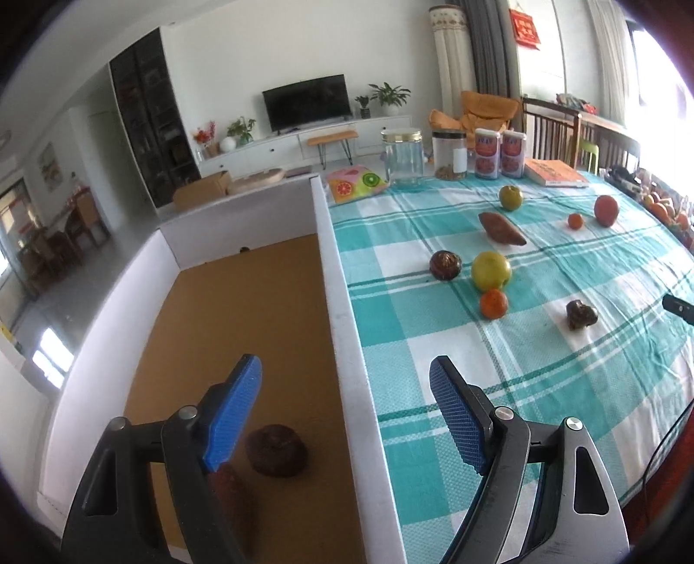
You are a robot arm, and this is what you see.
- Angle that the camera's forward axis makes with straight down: 50 degrees
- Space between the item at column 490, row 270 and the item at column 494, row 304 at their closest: 15 millimeters
